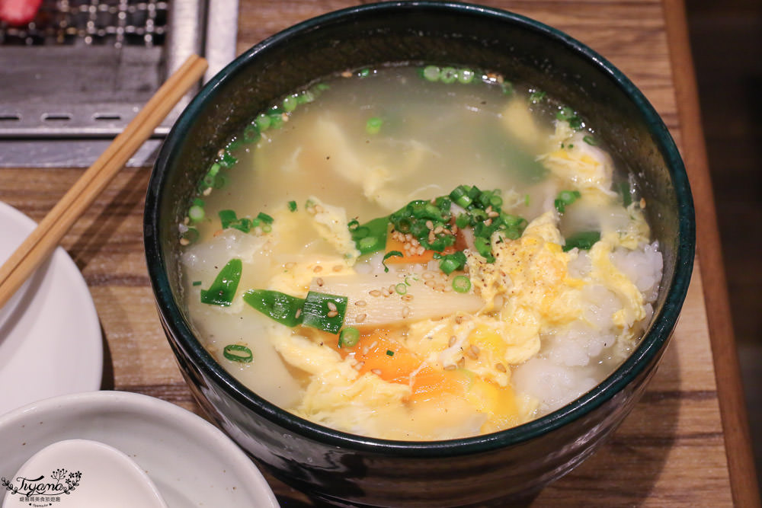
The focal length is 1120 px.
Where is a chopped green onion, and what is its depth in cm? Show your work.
Location: (276, 305)
Opposite edges: (244, 293), (302, 316)
Size in the image = √((302 − 244)² + (316 − 293)²) = 62 px
Actual size ≈ 1.6 cm
Distance from the camera = focal length × actual size / size in the image = 1120 × 1.6 / 62 = 28.9 cm
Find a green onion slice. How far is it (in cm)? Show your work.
Location: (224, 285)
Opposite edges: (210, 304), (240, 260)
Size in the image = √((240 − 210)² + (304 − 260)²) = 53 px
Actual size ≈ 1.4 cm
Distance from the camera = focal length × actual size / size in the image = 1120 × 1.4 / 53 = 29.6 cm
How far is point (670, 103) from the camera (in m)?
0.36
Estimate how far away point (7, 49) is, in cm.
37.8
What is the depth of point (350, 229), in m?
0.31
